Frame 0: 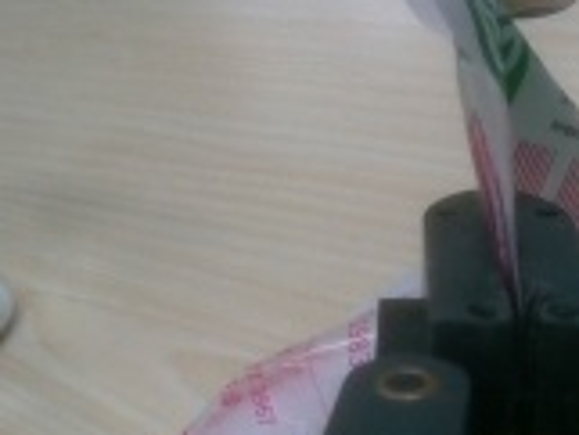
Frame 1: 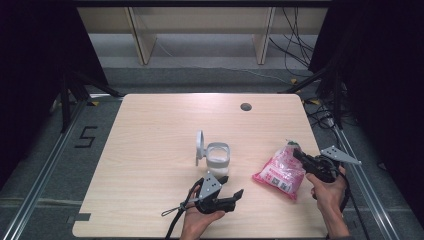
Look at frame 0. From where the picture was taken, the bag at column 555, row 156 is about 11.7 centimetres away.
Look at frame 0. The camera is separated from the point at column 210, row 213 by 32.1 centimetres.
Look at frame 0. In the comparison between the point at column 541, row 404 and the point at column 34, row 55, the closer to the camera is the point at column 541, row 404.
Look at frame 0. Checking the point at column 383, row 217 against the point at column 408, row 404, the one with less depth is the point at column 408, row 404.
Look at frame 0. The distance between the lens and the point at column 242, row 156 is 34.9 centimetres.
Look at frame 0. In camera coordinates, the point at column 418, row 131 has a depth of 32.5 centimetres.
